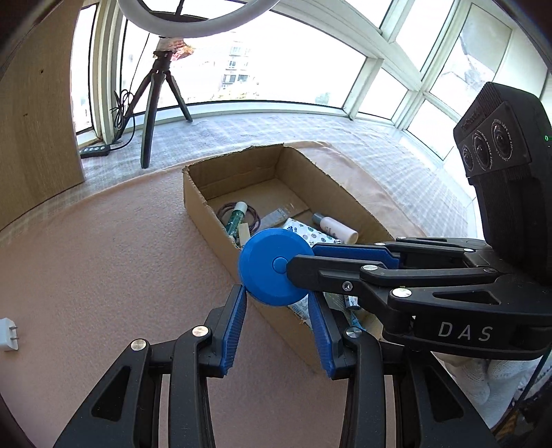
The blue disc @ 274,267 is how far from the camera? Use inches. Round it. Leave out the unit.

5

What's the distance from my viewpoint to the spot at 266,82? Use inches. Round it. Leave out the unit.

20

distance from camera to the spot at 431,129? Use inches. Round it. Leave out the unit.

42

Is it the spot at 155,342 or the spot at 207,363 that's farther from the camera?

spot at 155,342

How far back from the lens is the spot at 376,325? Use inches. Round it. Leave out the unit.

8

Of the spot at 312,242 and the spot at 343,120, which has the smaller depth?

spot at 312,242

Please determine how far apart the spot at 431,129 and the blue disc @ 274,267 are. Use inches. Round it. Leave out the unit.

64

